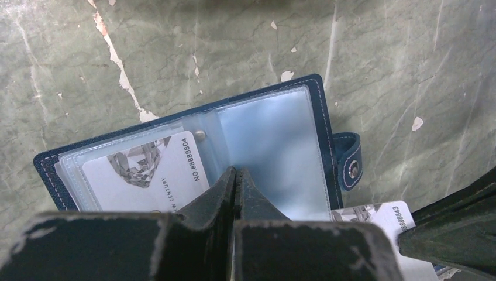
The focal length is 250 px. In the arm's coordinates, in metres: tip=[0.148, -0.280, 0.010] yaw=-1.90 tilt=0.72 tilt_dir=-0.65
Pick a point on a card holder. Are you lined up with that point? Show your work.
Card holder: pixel (261, 131)
Spot straight below the gripper: (234, 168)
Offset right in the image: about 0.013 m
Offset up in the image: about 0.024 m
Image right, in the arm's axes = (cos(yaw), sin(yaw)) = (cos(-1.90), sin(-1.90)) = (-0.323, -0.946)
Image up, in the arm's axes = (-sin(yaw), cos(yaw)) = (0.946, -0.323)
Move = offset right * image right + offset up * image up = 0.013 * (-0.323, -0.946) + 0.024 * (0.946, -0.323) = (0.019, -0.020) m
New position = tip + move = (0.148, -0.280) + (0.019, -0.020) = (0.167, -0.300) m
Distance to move = sqrt(0.019^2 + (-0.020)^2) = 0.028 m
Lined up (within 0.02 m)? 0.028 >= 0.02, so no
